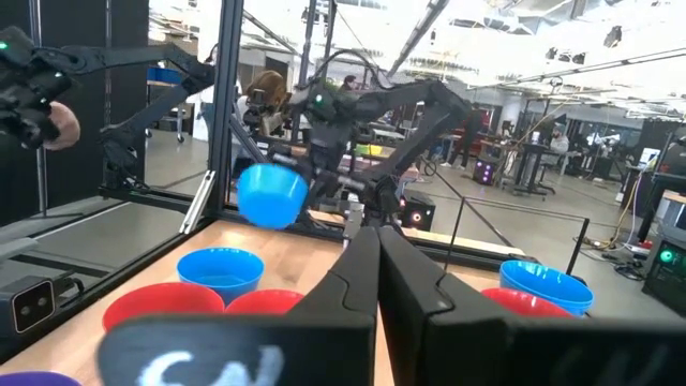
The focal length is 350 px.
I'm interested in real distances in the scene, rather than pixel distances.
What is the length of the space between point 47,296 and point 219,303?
176 mm

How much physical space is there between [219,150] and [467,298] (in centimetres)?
70.2

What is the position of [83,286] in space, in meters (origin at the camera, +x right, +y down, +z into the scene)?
(-0.325, 0.121, 0.431)

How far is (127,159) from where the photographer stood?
73.0 centimetres

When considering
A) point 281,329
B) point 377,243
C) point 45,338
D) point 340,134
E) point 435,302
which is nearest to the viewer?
point 281,329

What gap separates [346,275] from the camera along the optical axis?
7.2 cm

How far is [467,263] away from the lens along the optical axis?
2.295 feet

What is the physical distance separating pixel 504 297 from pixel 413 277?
44.8cm

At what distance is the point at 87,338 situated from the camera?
37.5 cm

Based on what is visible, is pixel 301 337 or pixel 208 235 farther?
pixel 208 235

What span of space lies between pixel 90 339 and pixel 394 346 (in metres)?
0.429

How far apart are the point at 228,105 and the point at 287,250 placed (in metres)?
0.307

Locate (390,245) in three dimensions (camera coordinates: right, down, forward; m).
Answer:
(0.012, 0.014, 0.091)

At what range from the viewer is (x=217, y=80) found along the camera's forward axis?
67.5 centimetres

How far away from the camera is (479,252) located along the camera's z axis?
72.3 cm

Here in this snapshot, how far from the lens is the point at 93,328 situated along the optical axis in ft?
1.274

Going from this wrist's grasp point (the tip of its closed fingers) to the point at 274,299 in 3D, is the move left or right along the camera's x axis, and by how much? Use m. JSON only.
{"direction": "left", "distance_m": 0.095}

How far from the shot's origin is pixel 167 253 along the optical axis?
576 millimetres

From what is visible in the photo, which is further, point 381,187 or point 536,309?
point 381,187

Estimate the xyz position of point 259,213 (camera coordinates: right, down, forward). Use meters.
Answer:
(-0.138, 0.040, 0.580)

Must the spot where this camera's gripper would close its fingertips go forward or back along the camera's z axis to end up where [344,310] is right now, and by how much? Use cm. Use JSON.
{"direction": "back", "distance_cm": 5.1}

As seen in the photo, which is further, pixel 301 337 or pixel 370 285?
pixel 370 285

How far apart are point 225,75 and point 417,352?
701 mm

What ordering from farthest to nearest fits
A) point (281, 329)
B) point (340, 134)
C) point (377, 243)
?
point (340, 134), point (377, 243), point (281, 329)

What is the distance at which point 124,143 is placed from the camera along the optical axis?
2.356ft

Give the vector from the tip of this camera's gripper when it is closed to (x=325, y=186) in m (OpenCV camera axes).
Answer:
(-0.042, -0.026, 0.515)

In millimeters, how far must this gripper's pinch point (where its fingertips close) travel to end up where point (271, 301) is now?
358
